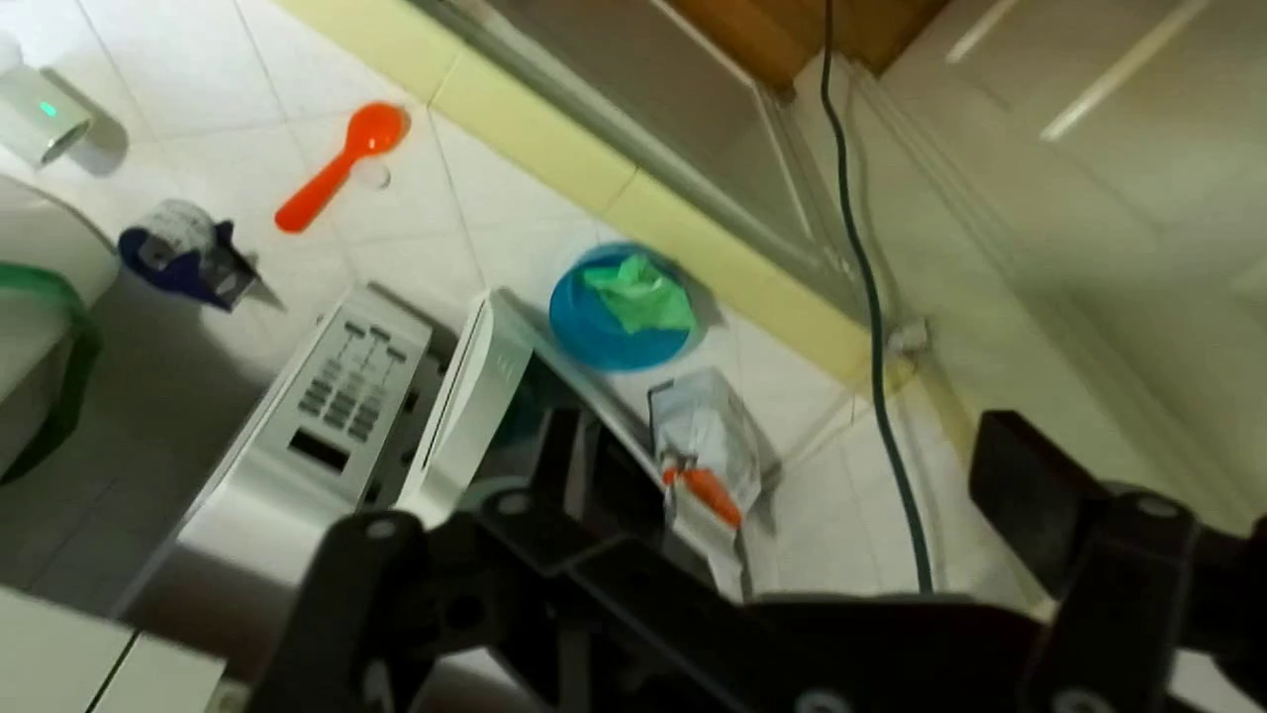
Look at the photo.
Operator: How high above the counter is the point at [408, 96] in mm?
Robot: 0 millimetres.
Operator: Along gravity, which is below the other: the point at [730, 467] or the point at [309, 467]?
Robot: The point at [730, 467].
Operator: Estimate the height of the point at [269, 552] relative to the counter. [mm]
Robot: 256 millimetres.
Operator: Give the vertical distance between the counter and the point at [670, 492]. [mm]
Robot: 104 millimetres.
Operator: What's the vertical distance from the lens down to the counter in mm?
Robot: 546 millimetres.
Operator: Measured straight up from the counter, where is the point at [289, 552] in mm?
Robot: 256 millimetres.
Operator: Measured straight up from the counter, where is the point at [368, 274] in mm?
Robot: 0 millimetres.
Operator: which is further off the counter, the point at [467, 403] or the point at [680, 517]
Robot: The point at [467, 403].
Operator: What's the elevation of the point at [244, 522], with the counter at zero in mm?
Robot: 256 millimetres.
